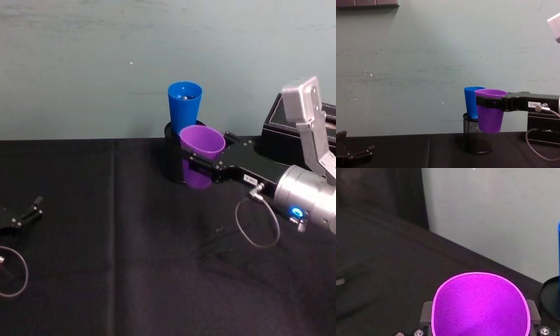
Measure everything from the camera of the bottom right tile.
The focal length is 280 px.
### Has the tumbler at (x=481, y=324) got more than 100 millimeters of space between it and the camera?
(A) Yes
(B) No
A

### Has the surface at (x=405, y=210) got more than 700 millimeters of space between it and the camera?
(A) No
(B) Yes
B

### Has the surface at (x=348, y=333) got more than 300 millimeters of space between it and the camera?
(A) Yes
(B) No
A

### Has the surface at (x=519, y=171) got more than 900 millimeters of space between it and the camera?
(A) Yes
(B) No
B

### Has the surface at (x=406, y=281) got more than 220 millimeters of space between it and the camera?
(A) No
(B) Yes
B

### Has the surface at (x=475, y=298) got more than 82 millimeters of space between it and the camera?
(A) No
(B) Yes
B

